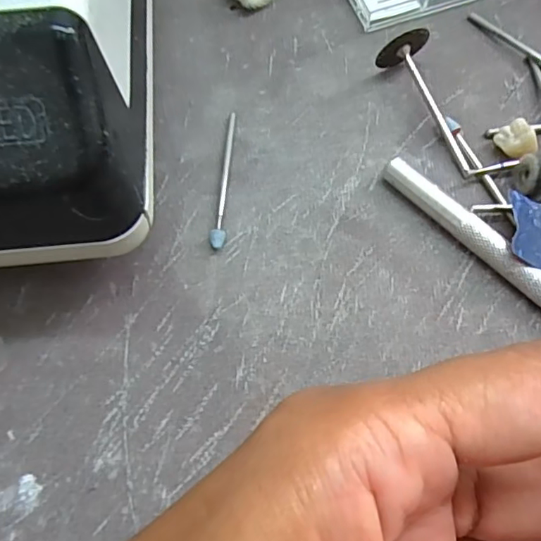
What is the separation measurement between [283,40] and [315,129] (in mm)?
37

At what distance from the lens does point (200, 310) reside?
0.145 meters

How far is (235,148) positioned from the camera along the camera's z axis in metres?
0.163

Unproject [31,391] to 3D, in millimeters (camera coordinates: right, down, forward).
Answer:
(-61, 31, 137)

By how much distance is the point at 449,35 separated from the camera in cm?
17.9

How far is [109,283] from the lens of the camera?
0.147 metres

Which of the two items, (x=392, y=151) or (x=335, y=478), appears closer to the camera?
(x=335, y=478)

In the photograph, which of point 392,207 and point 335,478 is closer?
point 335,478

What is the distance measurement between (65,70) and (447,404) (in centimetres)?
8.8

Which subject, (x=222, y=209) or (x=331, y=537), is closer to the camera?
(x=331, y=537)

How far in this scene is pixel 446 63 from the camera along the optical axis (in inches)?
6.89

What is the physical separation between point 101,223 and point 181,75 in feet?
0.261

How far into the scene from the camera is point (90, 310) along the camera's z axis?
145 millimetres

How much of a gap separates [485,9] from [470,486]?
0.157 m

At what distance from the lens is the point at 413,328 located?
0.467 ft

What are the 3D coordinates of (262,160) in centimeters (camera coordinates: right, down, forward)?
(-0.2, -3.3, 16.2)

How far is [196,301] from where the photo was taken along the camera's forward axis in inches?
5.74

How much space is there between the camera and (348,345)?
0.463ft

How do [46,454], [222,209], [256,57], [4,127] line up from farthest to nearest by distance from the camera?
[256,57] → [222,209] → [46,454] → [4,127]

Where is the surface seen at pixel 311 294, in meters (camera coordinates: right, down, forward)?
(0.011, 0.007, 0.146)

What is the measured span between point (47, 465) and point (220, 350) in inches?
1.99

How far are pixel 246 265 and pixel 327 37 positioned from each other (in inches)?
3.40

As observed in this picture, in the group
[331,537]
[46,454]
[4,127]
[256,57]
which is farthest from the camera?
[256,57]
